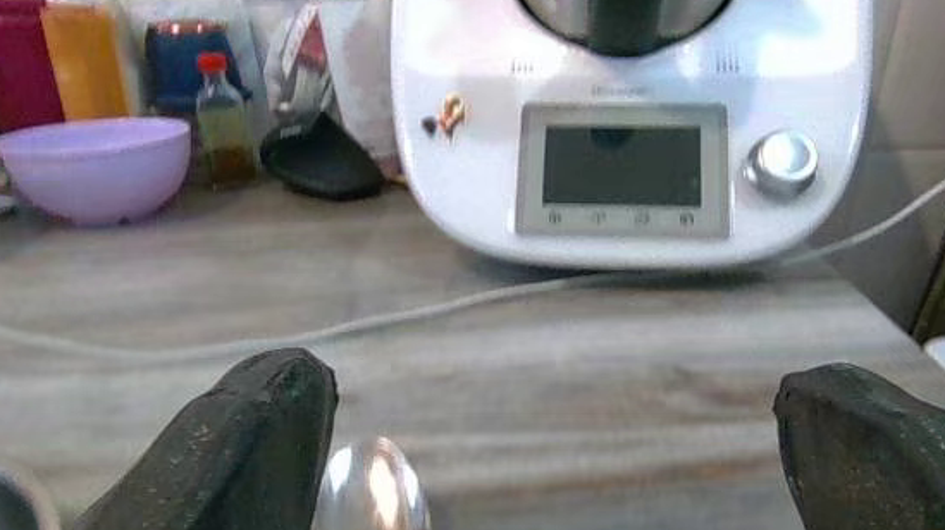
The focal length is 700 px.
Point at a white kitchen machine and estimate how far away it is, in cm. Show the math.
Position in the image: (630, 95)
Edges: (395, 109), (868, 109)
Span in pixels = 868 - 395 = 473 px
Real span ≈ 27.6 cm
Distance = focal length · real span / span in pixels = 700 · 27.6 / 473 = 40.8 cm
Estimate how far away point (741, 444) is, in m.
0.27
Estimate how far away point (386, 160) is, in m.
0.63
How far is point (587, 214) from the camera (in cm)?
40.2
